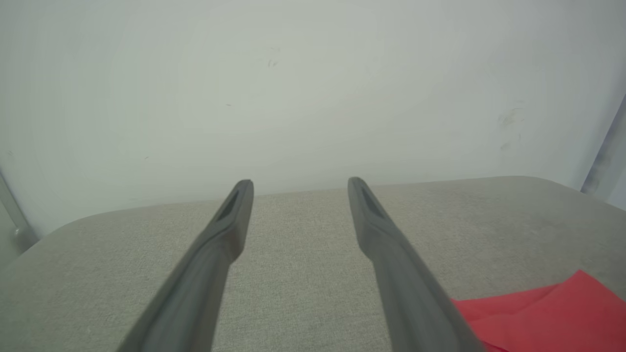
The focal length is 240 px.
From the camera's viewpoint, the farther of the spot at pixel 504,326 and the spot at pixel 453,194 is the spot at pixel 453,194.
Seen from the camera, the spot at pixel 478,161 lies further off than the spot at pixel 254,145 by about 17.1 cm.
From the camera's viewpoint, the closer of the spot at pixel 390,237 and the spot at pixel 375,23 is the spot at pixel 390,237.
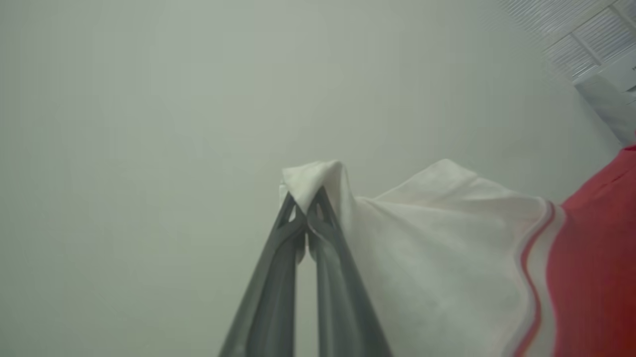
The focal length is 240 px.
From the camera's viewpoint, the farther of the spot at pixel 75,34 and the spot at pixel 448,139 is the spot at pixel 75,34.
